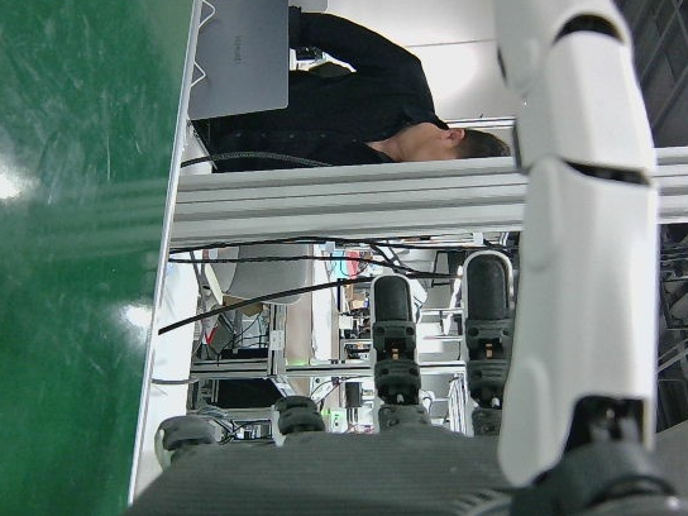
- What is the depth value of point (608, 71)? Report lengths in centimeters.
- About 9.4 cm.
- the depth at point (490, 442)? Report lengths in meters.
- It's 0.109 m away.
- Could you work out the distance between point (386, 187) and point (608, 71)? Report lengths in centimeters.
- My estimate is 43.2 cm.
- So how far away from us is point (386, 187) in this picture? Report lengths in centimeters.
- Maybe 52.5 cm.
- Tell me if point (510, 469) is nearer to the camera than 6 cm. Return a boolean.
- False
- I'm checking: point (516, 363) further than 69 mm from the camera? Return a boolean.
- True
